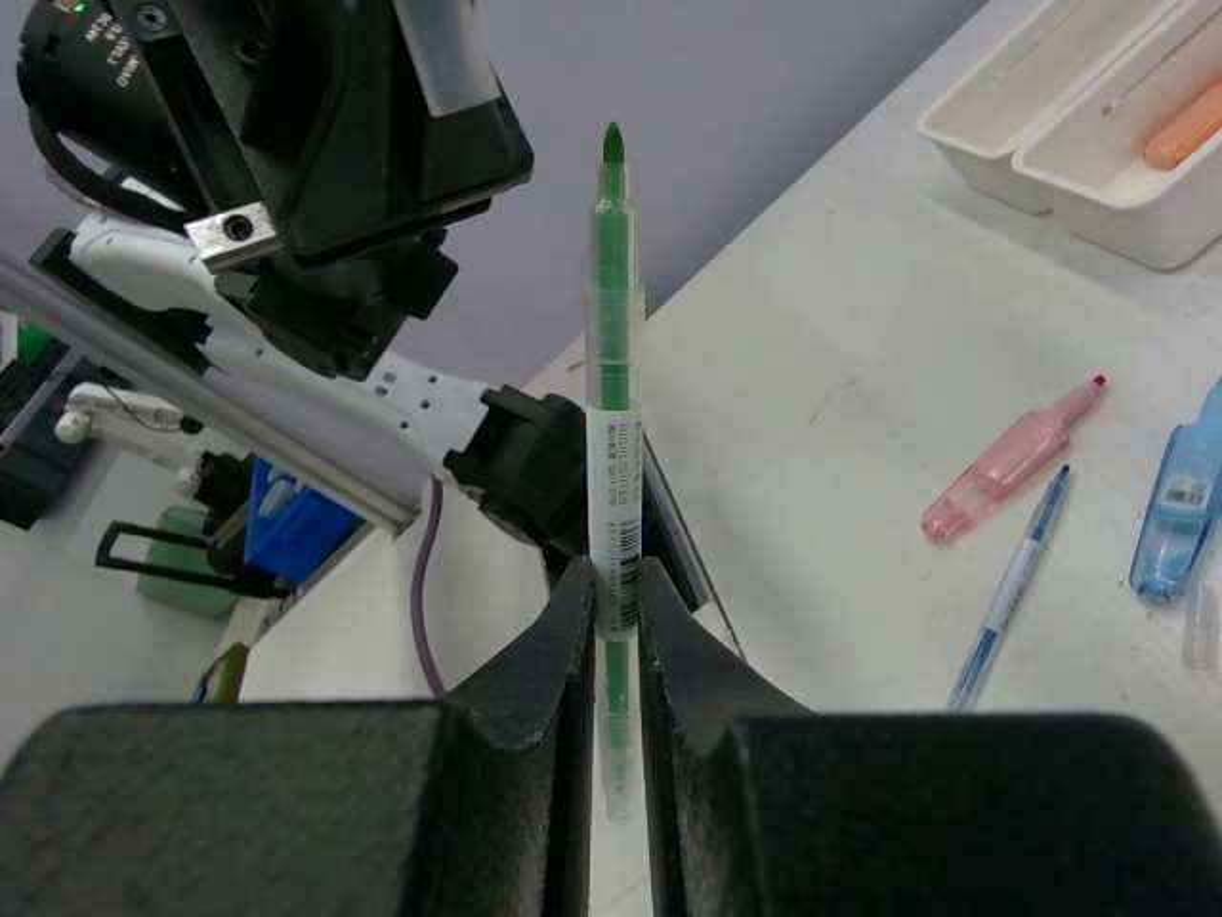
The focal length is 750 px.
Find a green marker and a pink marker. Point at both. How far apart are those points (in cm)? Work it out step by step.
Green marker: at (617, 297), depth ≈ 13.1 cm
Pink marker: at (1037, 434), depth ≈ 37.4 cm
Gap in the image plane ≈ 20.8 cm
Depth gap = 37.4 - 13.1 = 24.3 cm
Distance = sqrt(gap in the image plane^2 + depth gap^2) = sqrt(20.8^2 + 24.3^2) = 32.0 cm
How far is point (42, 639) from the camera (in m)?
2.279
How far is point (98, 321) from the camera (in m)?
0.599
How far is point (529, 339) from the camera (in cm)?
76.8
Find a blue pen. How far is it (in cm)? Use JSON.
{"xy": [1020, 572], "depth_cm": 34.8}
